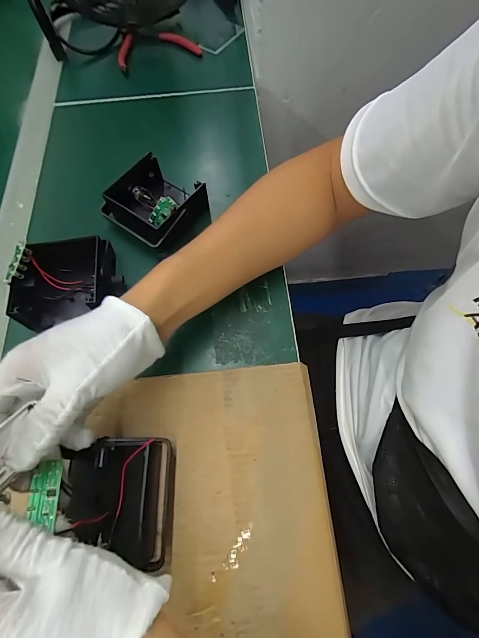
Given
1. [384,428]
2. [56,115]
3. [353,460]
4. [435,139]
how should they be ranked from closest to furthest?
[435,139], [384,428], [353,460], [56,115]

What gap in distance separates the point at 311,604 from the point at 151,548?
0.428ft

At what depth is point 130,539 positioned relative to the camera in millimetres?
281

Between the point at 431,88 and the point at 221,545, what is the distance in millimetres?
370

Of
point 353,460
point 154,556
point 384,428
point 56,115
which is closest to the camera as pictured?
point 154,556

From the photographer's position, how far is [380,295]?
49.07 inches

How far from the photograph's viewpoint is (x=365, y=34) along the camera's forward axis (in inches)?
18.64

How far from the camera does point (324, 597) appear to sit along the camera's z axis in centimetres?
25.3

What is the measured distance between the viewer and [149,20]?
1.780 ft

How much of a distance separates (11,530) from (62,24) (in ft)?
2.566

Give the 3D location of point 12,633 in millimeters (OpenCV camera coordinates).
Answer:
(-104, 145, 154)

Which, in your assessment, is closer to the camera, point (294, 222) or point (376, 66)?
point (294, 222)

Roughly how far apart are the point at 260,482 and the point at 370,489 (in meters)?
0.200

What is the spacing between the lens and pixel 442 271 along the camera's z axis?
3.740 ft

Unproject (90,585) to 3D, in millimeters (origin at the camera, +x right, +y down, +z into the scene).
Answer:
(-78, 140, 176)

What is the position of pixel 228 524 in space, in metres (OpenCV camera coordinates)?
(-0.009, 0.166, 0.271)

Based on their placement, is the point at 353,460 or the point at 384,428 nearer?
the point at 384,428

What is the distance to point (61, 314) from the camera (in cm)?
35.5

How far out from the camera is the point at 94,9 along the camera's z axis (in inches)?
20.55

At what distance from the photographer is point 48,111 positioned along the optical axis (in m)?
0.495

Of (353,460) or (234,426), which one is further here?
(353,460)

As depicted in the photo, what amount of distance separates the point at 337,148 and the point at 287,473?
31.3 cm

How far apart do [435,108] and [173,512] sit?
358mm
